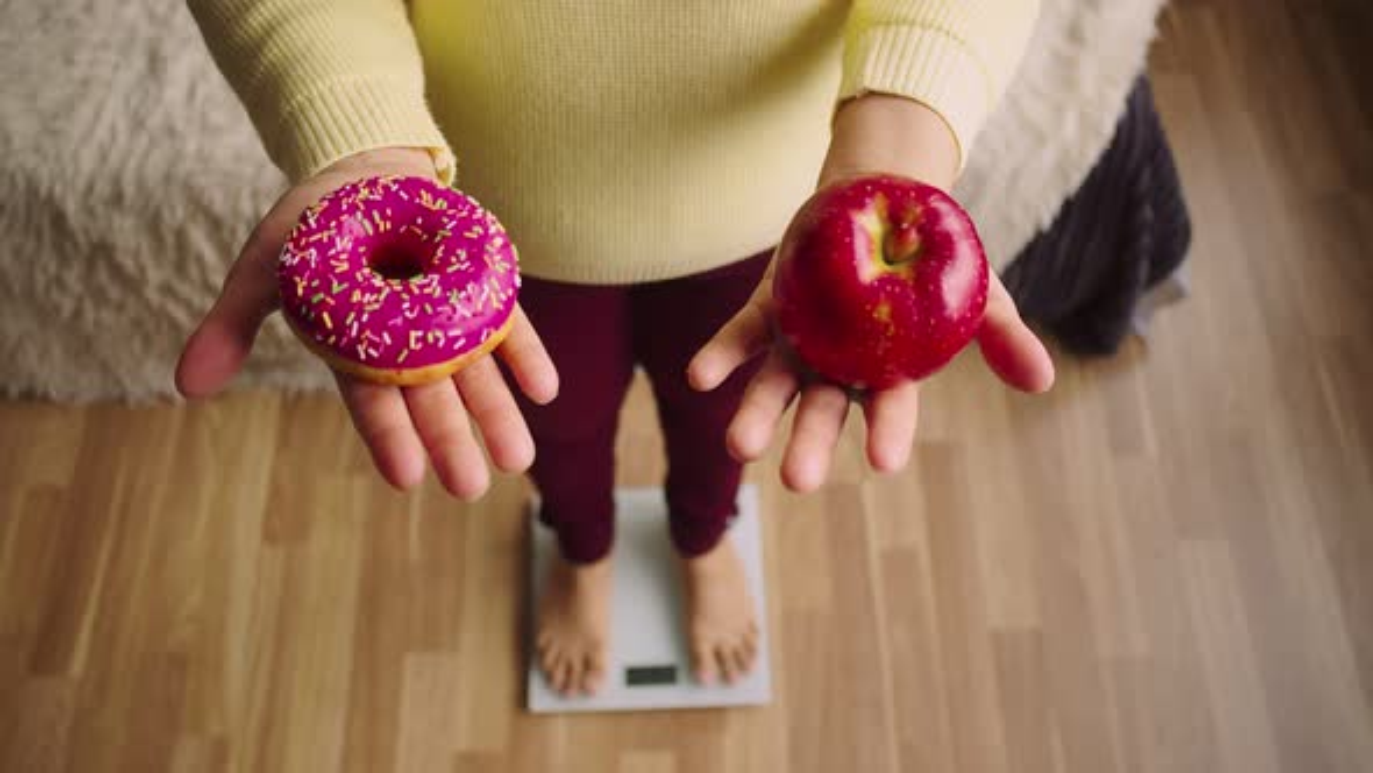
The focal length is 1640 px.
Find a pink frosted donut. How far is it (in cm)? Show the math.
Location: (399, 280)
Edges: (278, 273), (517, 287)
Size in the image = √((517 - 278)² + (287 - 273)²) = 239 px
Actual size ≈ 8.7 cm
Depth = focal length × actual size / size in the image = 1640 × 8.7 / 239 = 59.7 cm
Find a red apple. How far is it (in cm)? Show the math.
Location: (880, 280)
Edges: (790, 343), (971, 220)
Size in the image = √((971 - 790)² + (343 - 220)²) = 219 px
Actual size ≈ 7.9 cm
Depth = focal length × actual size / size in the image = 1640 × 7.9 / 219 = 59.2 cm
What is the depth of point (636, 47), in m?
0.598
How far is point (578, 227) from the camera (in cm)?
65.0
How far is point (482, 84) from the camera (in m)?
0.613
